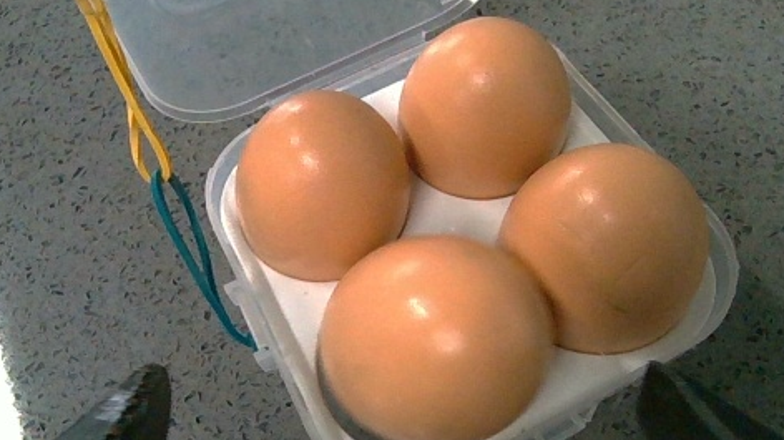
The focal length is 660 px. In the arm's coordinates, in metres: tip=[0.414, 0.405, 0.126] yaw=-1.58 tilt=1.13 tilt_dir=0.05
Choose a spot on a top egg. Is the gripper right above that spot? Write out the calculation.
Top egg: pixel (324, 173)
Going straight down, the gripper lands at: (395, 420)
Offset right in the picture ≈ -0.012 m
Offset up in the picture ≈ 0.050 m
Picture right, in the arm's axes = (cos(yaw), sin(yaw)) = (cos(-1.58), sin(-1.58)) = (-0.009, -1.000)
Picture up, in the arm's axes = (-sin(yaw), cos(yaw)) = (1.000, -0.009)
Move = offset right · picture right + offset up · picture up = -0.012 · (-0.009, -1.000) + 0.050 · (1.000, -0.009) = (0.050, 0.012) m
Goal = tip + move = (0.414, 0.405) + (0.050, 0.012) = (0.464, 0.417) m
Length of the move = √(0.050² + 0.012²) = 0.051 m
Lined up (within 0.02 m)? 0.051 ≥ 0.02, so no
